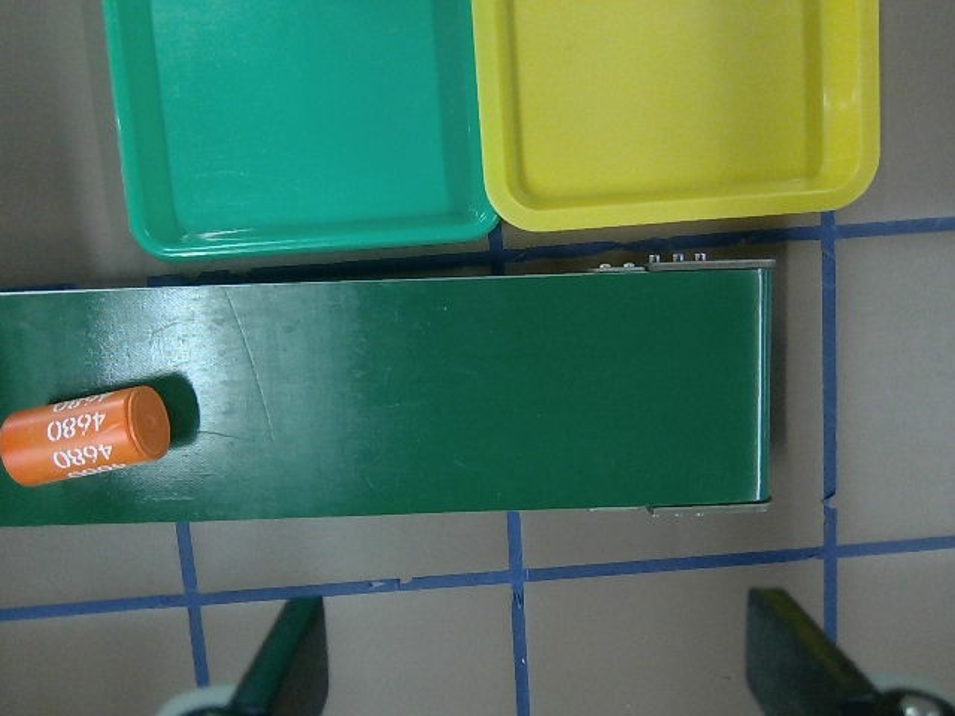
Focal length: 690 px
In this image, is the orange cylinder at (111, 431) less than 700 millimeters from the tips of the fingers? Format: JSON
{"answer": true}
